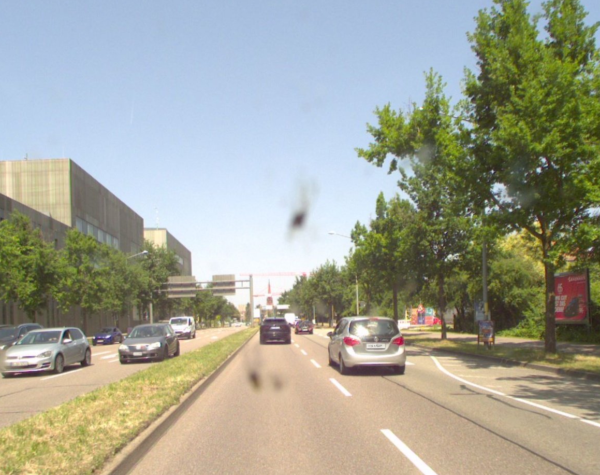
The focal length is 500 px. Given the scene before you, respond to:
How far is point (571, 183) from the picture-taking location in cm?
1429

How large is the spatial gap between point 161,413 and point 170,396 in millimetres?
1183

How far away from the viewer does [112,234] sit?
77.0 meters

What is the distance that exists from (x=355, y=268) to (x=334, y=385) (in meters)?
27.0

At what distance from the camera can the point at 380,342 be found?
12.6m

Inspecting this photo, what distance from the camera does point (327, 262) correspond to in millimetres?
75551

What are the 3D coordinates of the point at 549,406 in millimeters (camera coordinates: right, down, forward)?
(4129, 2780, 8305)

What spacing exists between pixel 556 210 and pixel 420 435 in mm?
12867

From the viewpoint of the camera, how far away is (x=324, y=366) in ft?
50.9

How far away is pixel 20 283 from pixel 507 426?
32.7m

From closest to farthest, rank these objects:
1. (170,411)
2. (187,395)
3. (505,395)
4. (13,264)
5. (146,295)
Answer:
1. (170,411)
2. (187,395)
3. (505,395)
4. (13,264)
5. (146,295)

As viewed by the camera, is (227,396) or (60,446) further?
(227,396)

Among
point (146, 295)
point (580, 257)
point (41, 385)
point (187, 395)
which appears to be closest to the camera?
point (187, 395)

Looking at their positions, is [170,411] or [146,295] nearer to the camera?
[170,411]

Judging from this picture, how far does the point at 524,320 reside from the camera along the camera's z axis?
33.9 metres

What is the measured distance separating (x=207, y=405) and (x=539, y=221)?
43.6 feet

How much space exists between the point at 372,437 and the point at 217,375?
7752mm

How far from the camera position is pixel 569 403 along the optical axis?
8504mm

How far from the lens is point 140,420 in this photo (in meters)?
6.09

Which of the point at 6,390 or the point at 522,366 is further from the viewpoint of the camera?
the point at 522,366

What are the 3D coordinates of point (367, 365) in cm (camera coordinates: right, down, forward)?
(167, 317, 1236)

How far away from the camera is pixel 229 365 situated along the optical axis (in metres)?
16.3

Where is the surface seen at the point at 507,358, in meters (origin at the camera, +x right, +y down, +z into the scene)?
(6.74, 3.92, 16.51)
